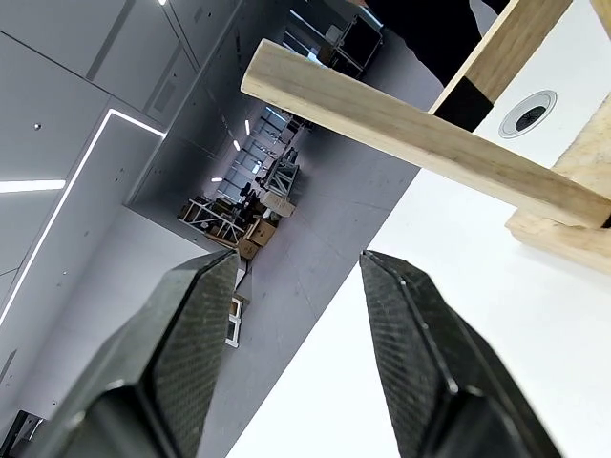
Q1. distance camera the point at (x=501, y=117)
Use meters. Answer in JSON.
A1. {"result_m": 0.346}

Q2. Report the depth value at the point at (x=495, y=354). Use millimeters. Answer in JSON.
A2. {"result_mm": 62}

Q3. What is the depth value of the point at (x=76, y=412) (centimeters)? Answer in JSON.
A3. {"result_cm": 7.3}

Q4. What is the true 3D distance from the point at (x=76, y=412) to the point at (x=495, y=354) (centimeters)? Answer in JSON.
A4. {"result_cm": 10.1}

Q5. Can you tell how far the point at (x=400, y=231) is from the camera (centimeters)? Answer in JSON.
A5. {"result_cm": 41.8}

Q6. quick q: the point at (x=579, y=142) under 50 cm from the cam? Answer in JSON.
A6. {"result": true}

